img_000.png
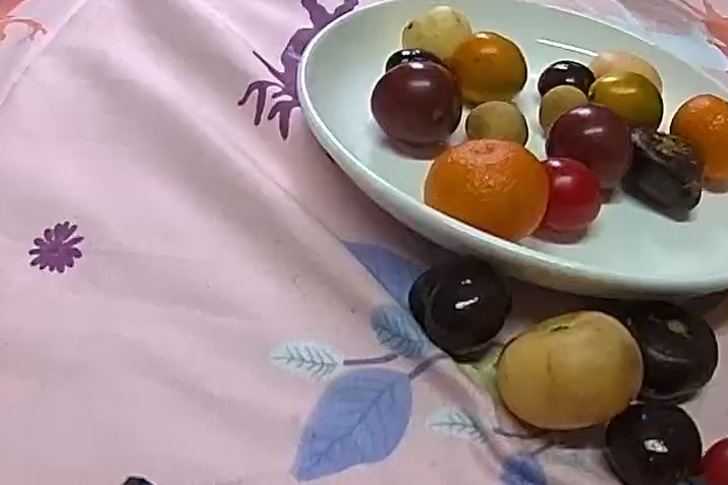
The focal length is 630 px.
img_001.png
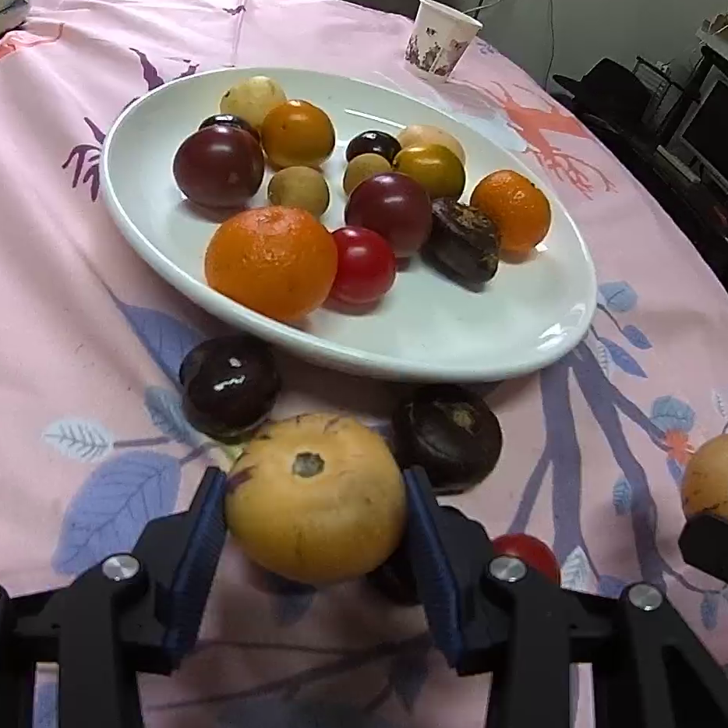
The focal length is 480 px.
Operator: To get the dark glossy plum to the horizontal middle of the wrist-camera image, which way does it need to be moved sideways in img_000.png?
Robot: Left.
